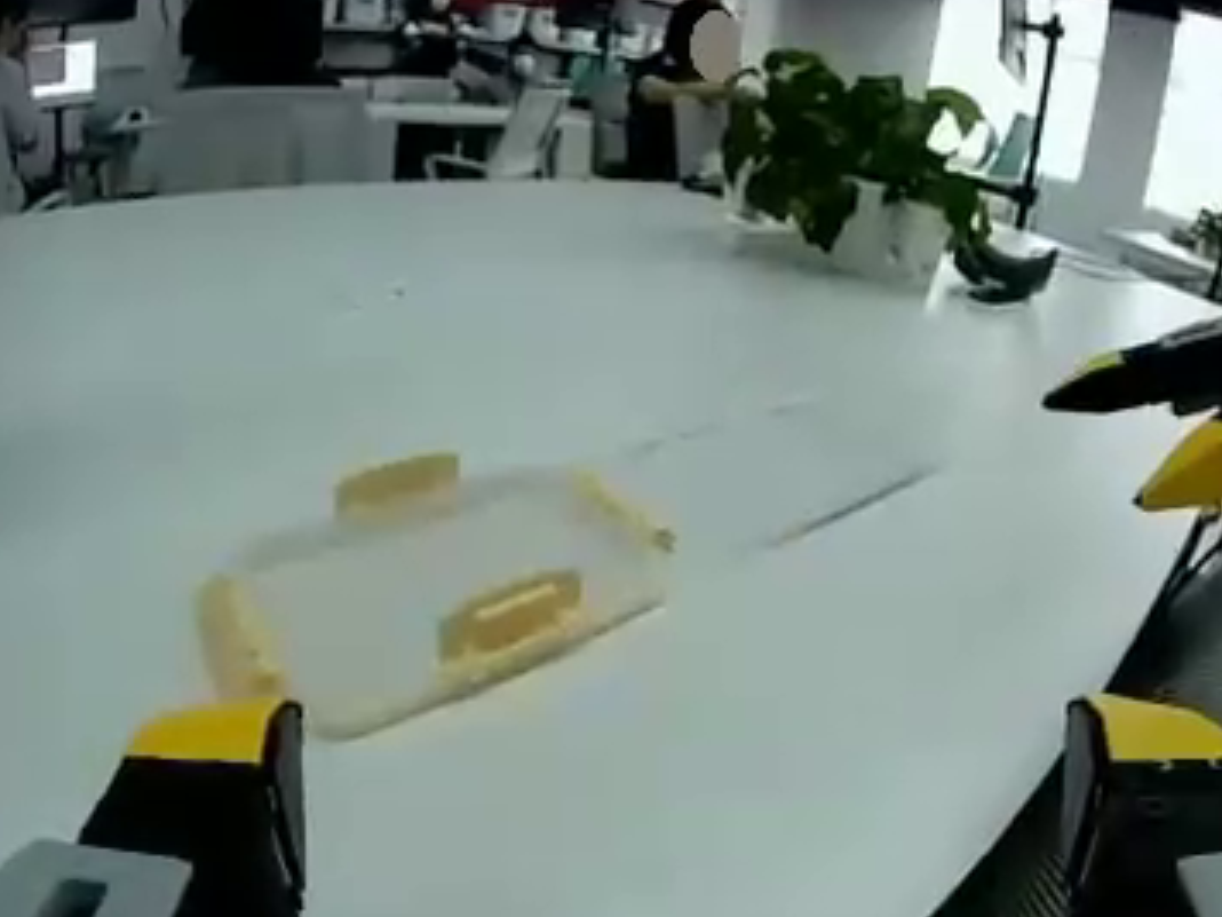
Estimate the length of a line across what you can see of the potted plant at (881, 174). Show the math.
Real span ~ 34.8 cm
Endpoints: (725, 135), (981, 200)
Apparent span = sqrt((981 - 725)**2 + (200 - 135)**2) = 264 px
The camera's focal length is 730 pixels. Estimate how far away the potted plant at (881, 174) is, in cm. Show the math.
Depth = focal length * real span / apparent span = 730 * 34.8 / 264 = 96.2 cm
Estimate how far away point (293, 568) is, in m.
0.262
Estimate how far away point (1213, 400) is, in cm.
31.2
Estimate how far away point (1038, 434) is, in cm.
53.4
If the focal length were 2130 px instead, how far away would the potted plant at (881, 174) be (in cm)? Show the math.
Depth = focal length * real span / apparent span = 2130 * 34.8 / 264 = 280.8 cm
